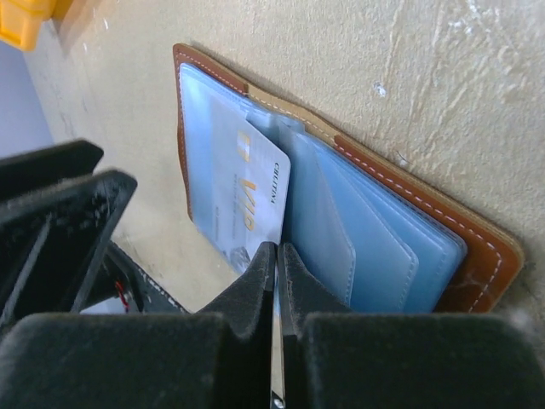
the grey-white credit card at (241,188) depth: 0.160 meters
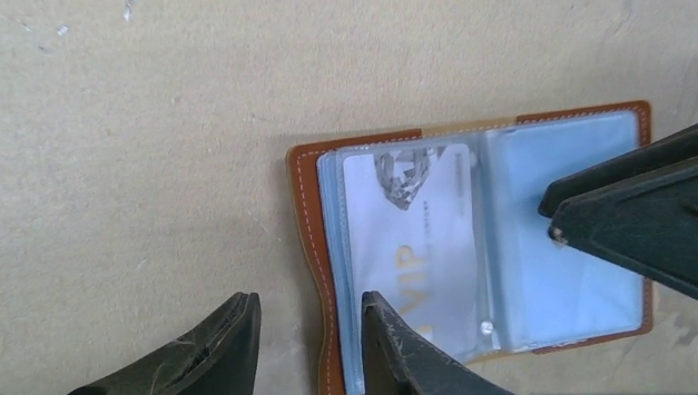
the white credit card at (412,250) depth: 0.183 meters
